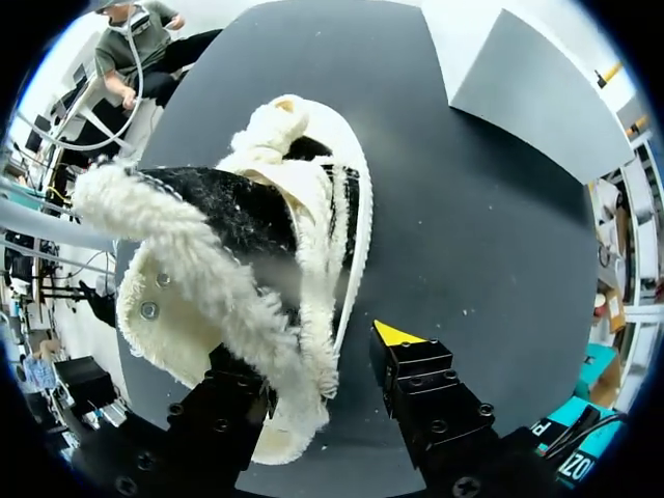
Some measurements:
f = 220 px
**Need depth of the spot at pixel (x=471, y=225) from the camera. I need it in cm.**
15.8 cm

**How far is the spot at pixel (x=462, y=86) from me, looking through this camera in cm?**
14.6 cm

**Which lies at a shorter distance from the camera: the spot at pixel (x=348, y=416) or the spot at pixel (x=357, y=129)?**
the spot at pixel (x=348, y=416)

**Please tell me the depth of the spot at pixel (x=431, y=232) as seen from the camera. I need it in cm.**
15.8 cm

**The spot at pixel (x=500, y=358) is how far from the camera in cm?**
14.0 cm

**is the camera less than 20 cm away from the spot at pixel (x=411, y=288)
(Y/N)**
Y

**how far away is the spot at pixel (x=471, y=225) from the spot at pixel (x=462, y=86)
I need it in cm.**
14.2 cm

